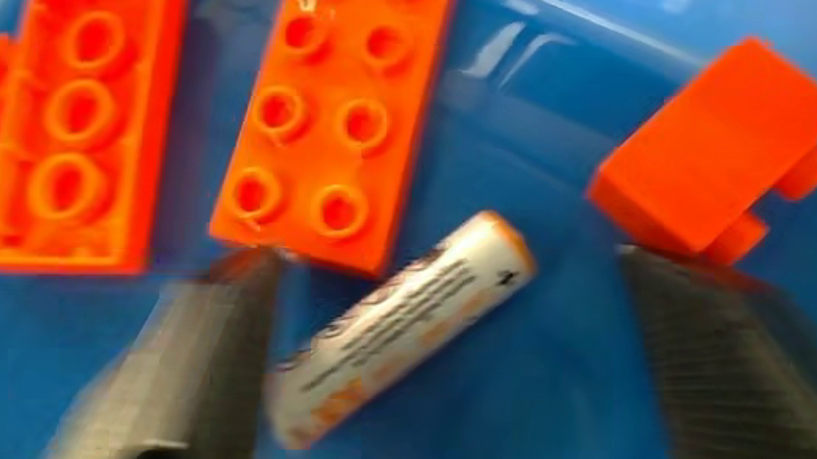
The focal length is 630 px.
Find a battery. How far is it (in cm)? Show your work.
Location: (398, 325)
Edges: (271, 424), (521, 234)
Size in pixels = √((521 − 271)² + (424 − 234)²) = 314 px
Actual size ≈ 5.1 cm
Distance from the camera = focal length × actual size / size in pixels = 630 × 5.1 / 314 = 10.2 cm
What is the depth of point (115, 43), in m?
0.12
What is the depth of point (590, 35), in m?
0.12
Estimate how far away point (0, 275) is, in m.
0.12
